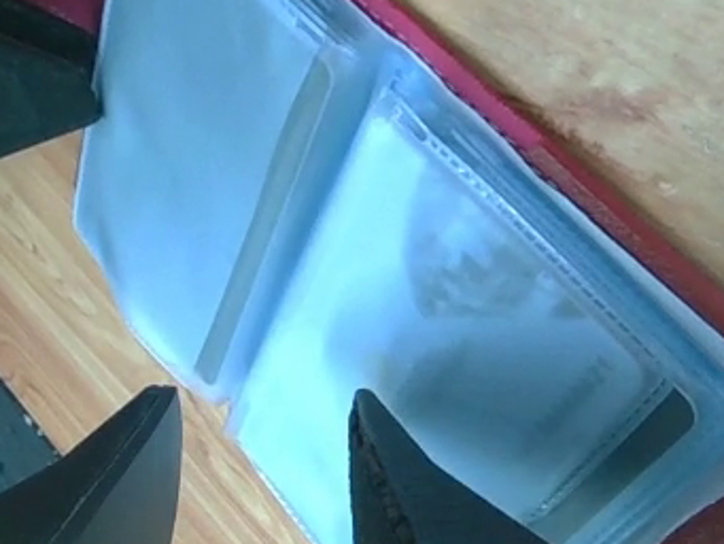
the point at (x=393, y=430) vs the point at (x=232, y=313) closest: The point at (x=393, y=430).
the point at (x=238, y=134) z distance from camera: 158 millimeters.
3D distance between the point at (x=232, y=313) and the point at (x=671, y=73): 95 millimeters.
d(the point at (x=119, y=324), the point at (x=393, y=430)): 144 millimeters.
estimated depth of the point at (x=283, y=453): 184 millimeters.
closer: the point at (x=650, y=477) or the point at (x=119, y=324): The point at (x=650, y=477).
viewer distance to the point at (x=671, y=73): 114 millimeters.
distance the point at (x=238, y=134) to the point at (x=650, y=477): 86 millimeters.
